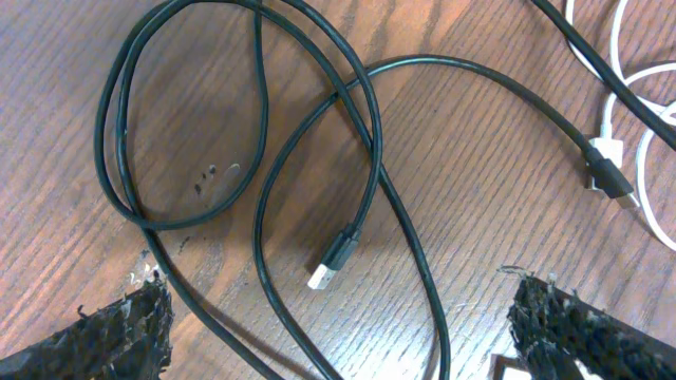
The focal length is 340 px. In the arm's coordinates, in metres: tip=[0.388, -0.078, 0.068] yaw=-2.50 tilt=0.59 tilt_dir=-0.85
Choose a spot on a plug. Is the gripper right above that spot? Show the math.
Plug: pixel (339, 252)
Spot straight below the gripper: (343, 283)
Error right in the image ≈ -0.002 m
Error up in the image ≈ 0.015 m
Image right, in the arm's axes = (cos(yaw), sin(yaw)) = (cos(-2.50), sin(-2.50)) = (-0.801, -0.598)
Image up, in the arm's axes = (-sin(yaw), cos(yaw)) = (0.598, -0.801)
Move = error right * image right + error up * image up = -0.002 * (-0.801, -0.598) + 0.015 * (0.598, -0.801) = (0.011, -0.011) m
Goal = tip + move = (0.388, -0.078) + (0.011, -0.011) = (0.399, -0.089) m
Length of the move = sqrt(0.011^2 + (-0.011)^2) = 0.016 m
Lined up (within 0.02 m)? 0.016 < 0.02, so yes
